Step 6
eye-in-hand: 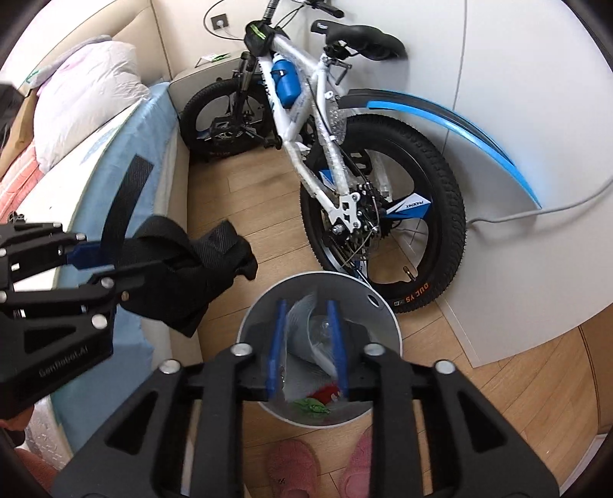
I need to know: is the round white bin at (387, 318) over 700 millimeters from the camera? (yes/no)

no

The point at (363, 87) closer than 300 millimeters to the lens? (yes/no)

no

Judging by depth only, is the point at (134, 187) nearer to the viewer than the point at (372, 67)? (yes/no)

yes

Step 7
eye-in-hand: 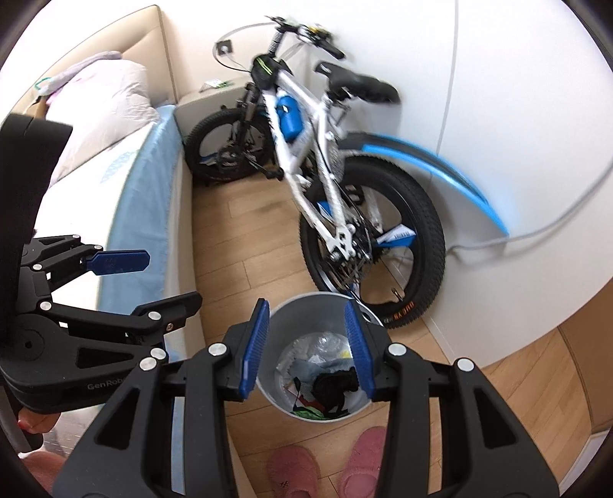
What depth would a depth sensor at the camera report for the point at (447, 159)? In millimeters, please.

363 millimeters

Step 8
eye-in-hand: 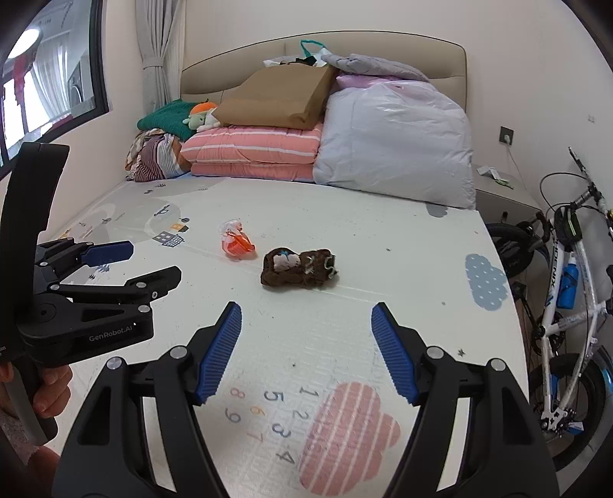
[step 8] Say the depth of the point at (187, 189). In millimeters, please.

801 millimeters

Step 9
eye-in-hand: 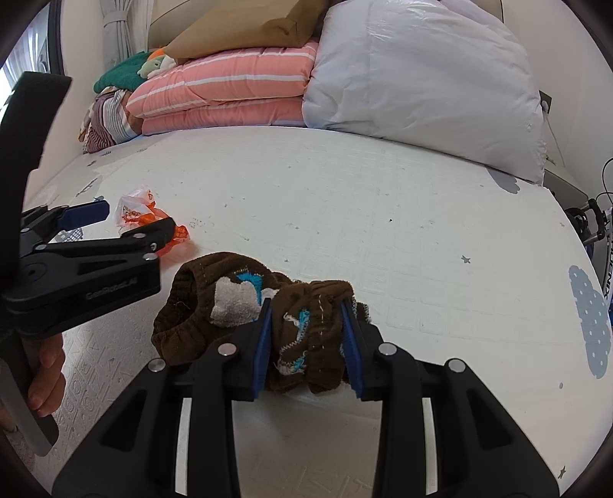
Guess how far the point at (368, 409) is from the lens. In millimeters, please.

111 millimeters

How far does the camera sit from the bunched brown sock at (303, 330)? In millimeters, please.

103 millimeters

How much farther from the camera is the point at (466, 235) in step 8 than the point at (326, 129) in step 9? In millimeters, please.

93 millimeters

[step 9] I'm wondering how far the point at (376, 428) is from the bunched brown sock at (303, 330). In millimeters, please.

80 millimeters

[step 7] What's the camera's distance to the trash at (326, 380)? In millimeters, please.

471 millimeters

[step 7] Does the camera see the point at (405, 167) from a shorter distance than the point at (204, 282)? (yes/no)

yes

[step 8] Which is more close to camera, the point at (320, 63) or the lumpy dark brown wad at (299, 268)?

the lumpy dark brown wad at (299, 268)

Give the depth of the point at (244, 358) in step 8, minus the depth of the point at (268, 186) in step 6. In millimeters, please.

-591 millimeters

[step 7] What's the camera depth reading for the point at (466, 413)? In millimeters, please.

42 millimeters

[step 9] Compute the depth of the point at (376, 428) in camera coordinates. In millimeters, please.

102 millimeters

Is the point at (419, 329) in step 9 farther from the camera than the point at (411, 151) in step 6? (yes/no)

no

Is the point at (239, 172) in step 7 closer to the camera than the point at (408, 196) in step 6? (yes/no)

no

